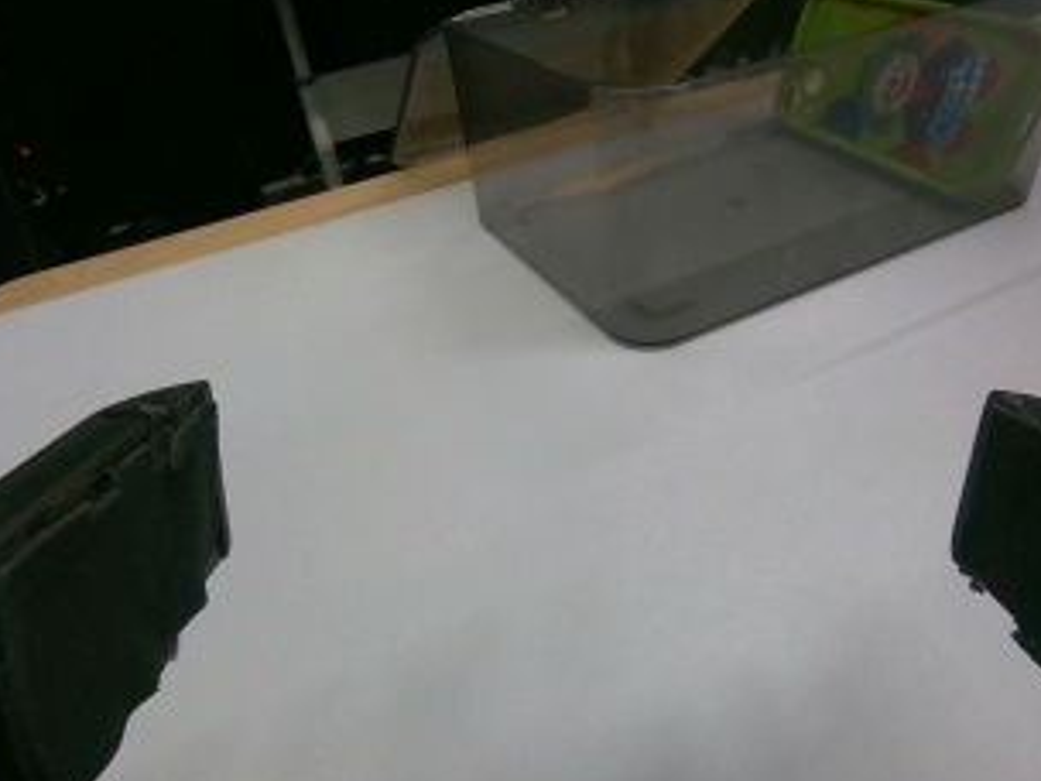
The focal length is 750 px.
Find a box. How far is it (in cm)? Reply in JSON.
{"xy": [741, 131], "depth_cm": 24.9}
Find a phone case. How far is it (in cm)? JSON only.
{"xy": [922, 83], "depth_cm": 27.3}
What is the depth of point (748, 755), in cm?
16.6
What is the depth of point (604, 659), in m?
0.188
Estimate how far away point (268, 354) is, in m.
0.319
